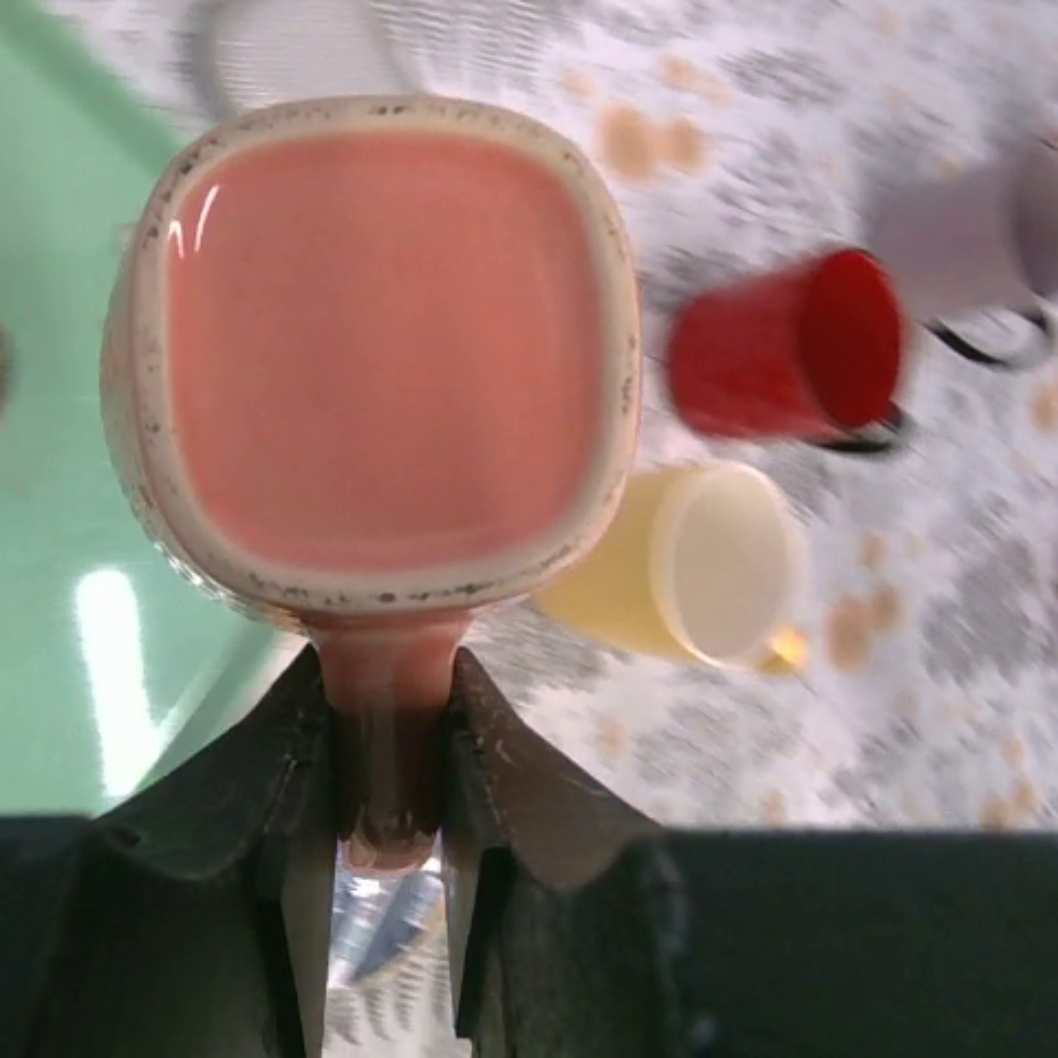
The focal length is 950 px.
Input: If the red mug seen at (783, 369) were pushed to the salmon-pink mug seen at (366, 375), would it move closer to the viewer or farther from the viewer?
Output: Closer.
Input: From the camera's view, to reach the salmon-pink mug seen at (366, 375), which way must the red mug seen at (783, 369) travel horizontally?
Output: Left.
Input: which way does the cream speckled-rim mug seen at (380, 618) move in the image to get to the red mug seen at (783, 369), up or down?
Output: Up.
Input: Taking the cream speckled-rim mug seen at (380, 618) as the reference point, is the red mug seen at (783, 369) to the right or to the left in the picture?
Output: Right.
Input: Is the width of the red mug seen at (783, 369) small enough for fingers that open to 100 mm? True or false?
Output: True.
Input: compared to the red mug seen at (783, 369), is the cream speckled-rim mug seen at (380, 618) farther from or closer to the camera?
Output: Closer.
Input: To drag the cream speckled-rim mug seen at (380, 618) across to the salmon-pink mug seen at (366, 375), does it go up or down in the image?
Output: Up.
